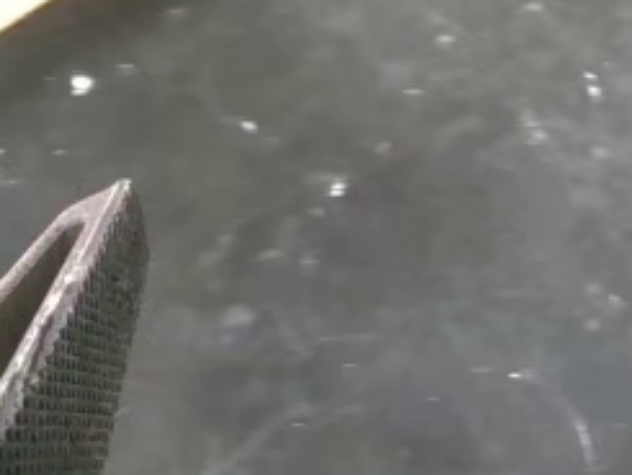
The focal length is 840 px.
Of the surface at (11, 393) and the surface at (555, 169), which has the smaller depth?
surface at (11, 393)

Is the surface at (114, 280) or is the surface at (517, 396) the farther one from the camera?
surface at (517, 396)

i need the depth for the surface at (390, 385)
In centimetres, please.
26.2

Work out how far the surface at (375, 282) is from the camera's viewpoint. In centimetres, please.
27.1

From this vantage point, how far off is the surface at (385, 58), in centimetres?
29.3

